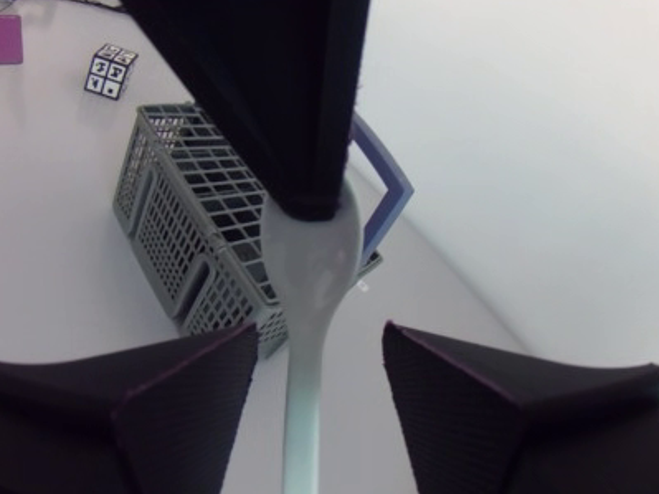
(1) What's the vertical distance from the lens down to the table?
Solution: It's 28.3 cm up.
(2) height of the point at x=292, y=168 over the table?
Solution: It's 24.6 cm up.
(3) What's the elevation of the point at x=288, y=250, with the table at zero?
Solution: Its height is 21.4 cm.
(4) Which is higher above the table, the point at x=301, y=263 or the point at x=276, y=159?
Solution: The point at x=276, y=159 is higher.
